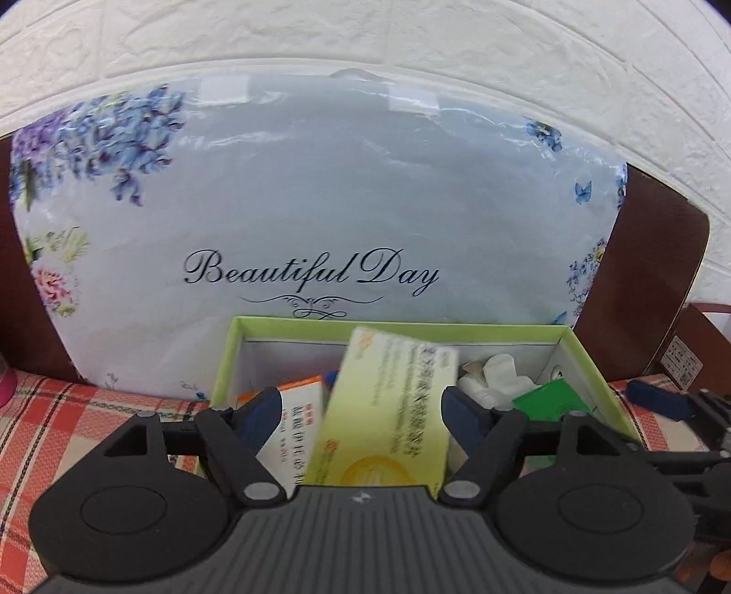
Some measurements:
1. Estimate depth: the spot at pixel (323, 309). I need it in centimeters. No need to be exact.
about 24 centimeters
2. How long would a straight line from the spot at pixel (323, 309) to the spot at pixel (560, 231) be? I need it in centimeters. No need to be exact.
about 19 centimeters
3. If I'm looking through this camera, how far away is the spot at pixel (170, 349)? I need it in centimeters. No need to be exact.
about 25 centimeters
